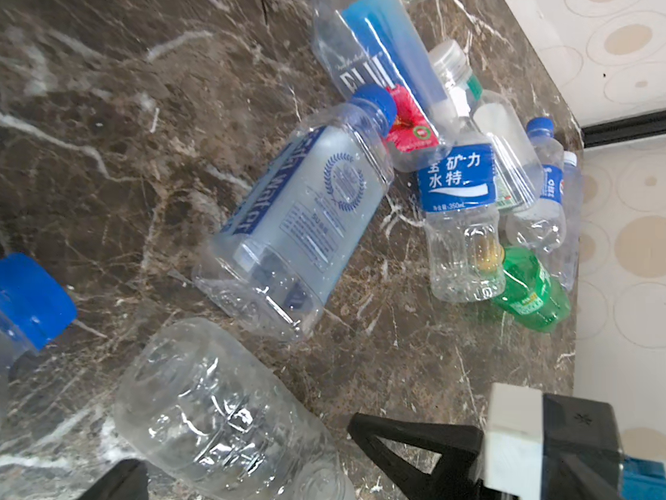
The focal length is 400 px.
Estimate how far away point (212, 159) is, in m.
0.219
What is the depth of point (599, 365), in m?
0.709
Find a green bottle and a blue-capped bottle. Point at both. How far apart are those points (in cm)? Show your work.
Green bottle: at (534, 299), depth ~ 40.6 cm
Blue-capped bottle: at (271, 266), depth ~ 17.9 cm
Difference across the image ~ 22.8 cm
Depth difference = 40.6 - 17.9 = 22.7 cm
Straight-line distance = sqrt(difference across the image**2 + depth difference**2) = sqrt(22.8**2 + 22.7**2) = 32.2 cm
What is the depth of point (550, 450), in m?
0.140
